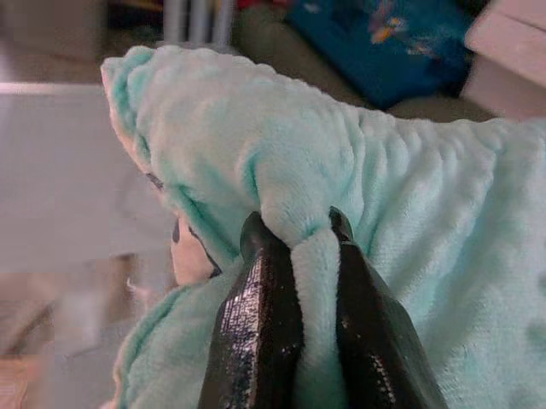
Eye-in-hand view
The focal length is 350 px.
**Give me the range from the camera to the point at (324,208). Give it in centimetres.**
8.0

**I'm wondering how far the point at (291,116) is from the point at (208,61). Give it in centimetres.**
6.4

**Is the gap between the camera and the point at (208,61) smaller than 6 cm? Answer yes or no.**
No.

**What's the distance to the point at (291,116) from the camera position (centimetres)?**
9.7

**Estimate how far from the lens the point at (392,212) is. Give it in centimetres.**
11.6

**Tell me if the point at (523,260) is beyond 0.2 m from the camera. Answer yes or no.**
No.

